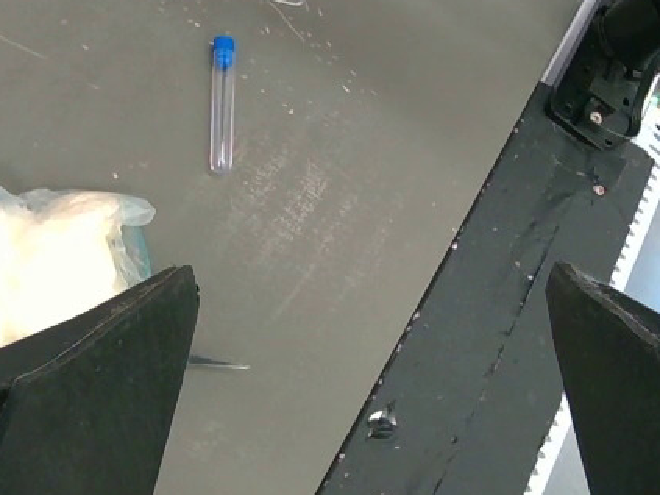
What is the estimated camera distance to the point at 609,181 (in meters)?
0.44

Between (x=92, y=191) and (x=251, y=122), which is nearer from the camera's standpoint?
(x=92, y=191)

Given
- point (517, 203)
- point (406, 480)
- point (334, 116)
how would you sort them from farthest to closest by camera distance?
point (517, 203) → point (334, 116) → point (406, 480)

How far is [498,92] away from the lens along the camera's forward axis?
429 mm

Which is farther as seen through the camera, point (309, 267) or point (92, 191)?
point (309, 267)

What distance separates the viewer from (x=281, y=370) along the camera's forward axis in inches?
13.98

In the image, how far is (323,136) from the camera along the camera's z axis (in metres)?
0.39

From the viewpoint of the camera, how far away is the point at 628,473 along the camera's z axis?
0.336 ft

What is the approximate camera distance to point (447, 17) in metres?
0.43

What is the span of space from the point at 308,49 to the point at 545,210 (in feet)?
0.65

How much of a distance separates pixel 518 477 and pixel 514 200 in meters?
0.18

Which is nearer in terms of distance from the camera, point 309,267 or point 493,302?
point 309,267

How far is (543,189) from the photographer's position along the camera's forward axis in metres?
0.42

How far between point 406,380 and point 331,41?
0.731 feet

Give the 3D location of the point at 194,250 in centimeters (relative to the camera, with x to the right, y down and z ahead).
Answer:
(-7.7, 0.1, 35.1)

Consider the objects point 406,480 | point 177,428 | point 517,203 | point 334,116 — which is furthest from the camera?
point 517,203

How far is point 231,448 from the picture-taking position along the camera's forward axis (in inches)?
13.41

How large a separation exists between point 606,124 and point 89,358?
42.9cm

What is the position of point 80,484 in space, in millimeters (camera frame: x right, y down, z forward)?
(-38, 36, 97)

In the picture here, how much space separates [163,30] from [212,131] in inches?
2.76

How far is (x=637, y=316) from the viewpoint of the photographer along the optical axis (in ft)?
0.34

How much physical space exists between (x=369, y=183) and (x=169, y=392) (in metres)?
0.27

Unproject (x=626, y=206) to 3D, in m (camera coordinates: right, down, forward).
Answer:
(0.221, -0.030, 0.440)
